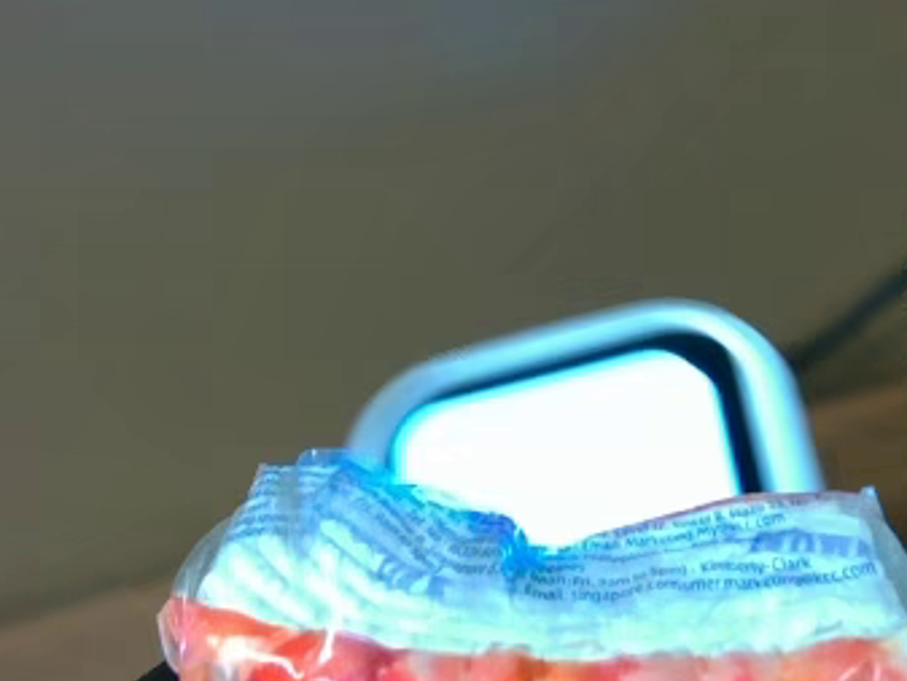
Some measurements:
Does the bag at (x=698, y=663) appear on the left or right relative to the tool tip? right
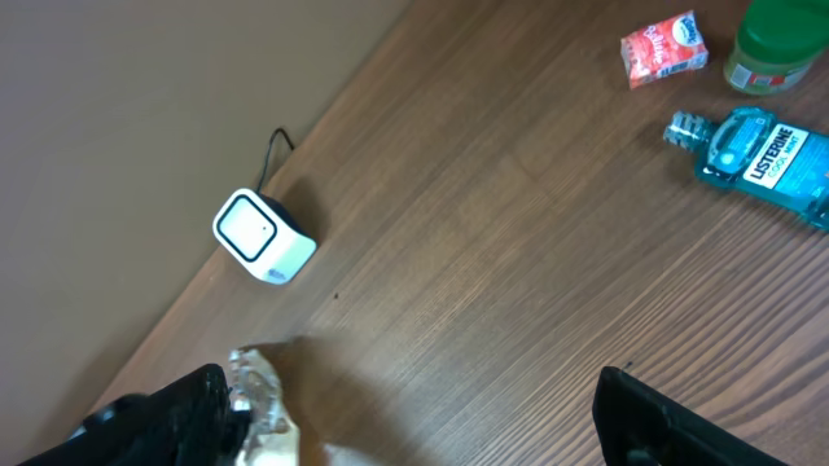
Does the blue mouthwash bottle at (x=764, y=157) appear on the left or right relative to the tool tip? right
